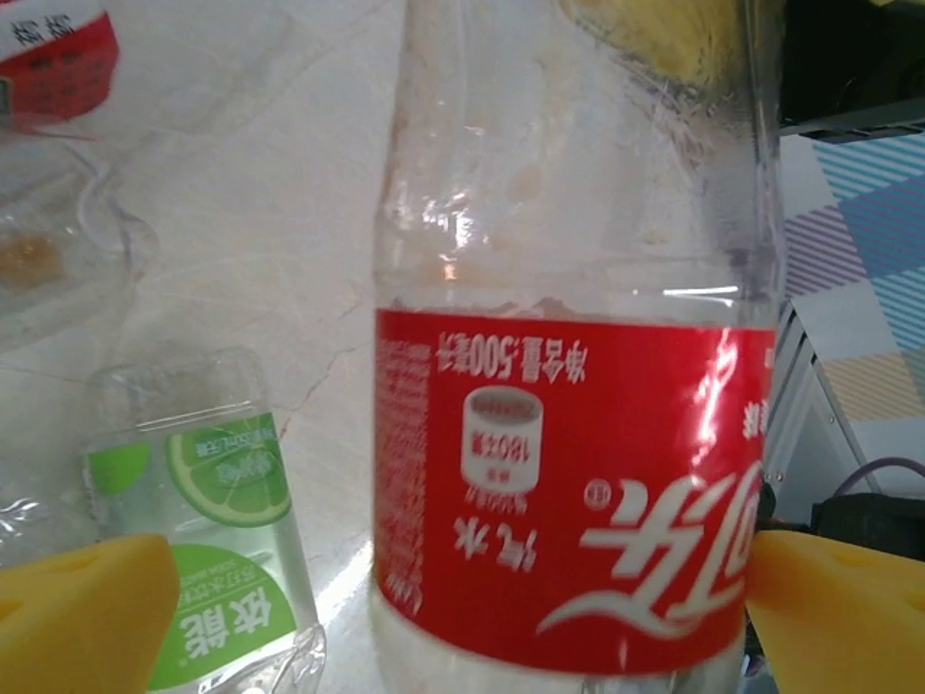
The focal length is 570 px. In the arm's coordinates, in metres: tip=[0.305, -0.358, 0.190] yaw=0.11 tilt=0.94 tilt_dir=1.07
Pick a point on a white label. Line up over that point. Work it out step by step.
White label: pixel (36, 29)
Where the gripper would land: (239, 536)
Error right in the picture ~ -0.075 m
Error up in the picture ~ 0.142 m
Picture right, in the arm's axes = (cos(yaw), sin(yaw)) = (cos(0.11), sin(0.11)) = (0.994, 0.110)
Picture up, in the arm's axes = (-sin(yaw), cos(yaw)) = (-0.110, 0.994)
Move = error right * picture right + error up * picture up = -0.075 * (0.994, 0.110) + 0.142 * (-0.110, 0.994) = (-0.090, 0.133) m
New position = tip + move = (0.305, -0.358) + (-0.090, 0.133) = (0.215, -0.225) m
Distance to move = sqrt((-0.090)**2 + 0.133**2) = 0.161 m
Lined up to begin with (within 0.02 m)? 0.161 >= 0.02, so no
